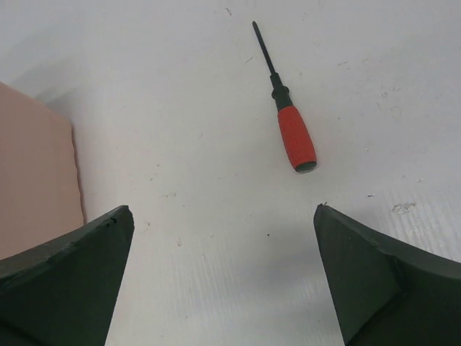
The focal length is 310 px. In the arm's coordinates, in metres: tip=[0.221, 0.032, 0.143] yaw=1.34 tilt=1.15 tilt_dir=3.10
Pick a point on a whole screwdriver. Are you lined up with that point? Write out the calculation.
Whole screwdriver: pixel (289, 119)
Where the gripper would land if lowered straight down: (285, 228)
Error right in the picture ≈ 0.012 m
Error up in the picture ≈ 0.090 m
Picture right, in the arm's axes = (cos(yaw), sin(yaw)) = (cos(1.34), sin(1.34)) = (0.229, 0.973)
Picture up, in the arm's axes = (-sin(yaw), cos(yaw)) = (-0.973, 0.229)
Move = error right × picture right + error up × picture up = 0.012 × (0.229, 0.973) + 0.090 × (-0.973, 0.229) = (-0.085, 0.032) m
New position = tip + move = (0.221, 0.032) + (-0.085, 0.032) = (0.136, 0.064) m
Distance to move = √((-0.085)² + 0.032²) = 0.091 m
Lined up (within 0.02 m)? 0.091 ≥ 0.02, so no
